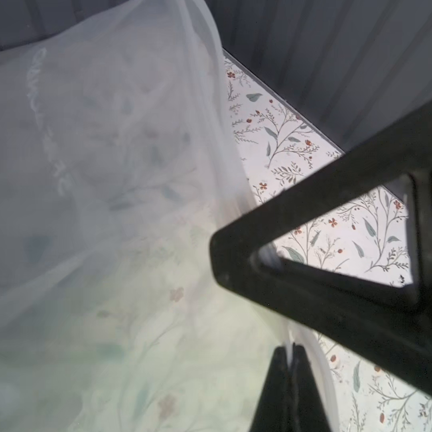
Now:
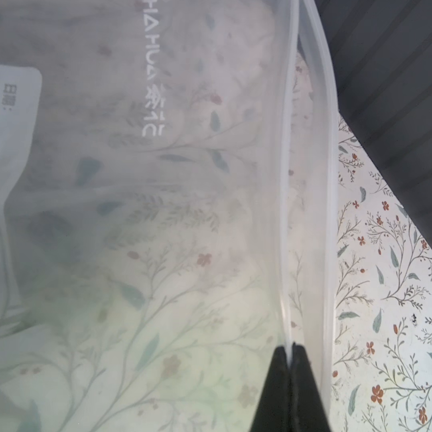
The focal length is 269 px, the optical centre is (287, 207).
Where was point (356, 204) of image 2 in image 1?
hidden
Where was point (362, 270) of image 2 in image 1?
[339, 251]
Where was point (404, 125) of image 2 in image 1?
[348, 96]
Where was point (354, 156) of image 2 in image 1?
[307, 143]
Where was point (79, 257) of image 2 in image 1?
[48, 334]
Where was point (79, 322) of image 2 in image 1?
[64, 395]
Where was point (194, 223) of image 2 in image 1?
[158, 262]
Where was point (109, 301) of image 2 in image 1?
[90, 366]
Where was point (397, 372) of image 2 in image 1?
hidden
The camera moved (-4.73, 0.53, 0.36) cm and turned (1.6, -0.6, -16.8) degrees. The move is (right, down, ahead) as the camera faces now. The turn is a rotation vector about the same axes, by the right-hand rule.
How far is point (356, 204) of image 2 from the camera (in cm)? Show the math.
In image 1: hidden, so can't triangulate
Estimated depth: about 41.8 cm
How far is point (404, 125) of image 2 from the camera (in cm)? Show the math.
In image 1: (348, 96)
Lens distortion: small, but non-square pixels can throw off triangulation
Estimated depth: about 48.5 cm
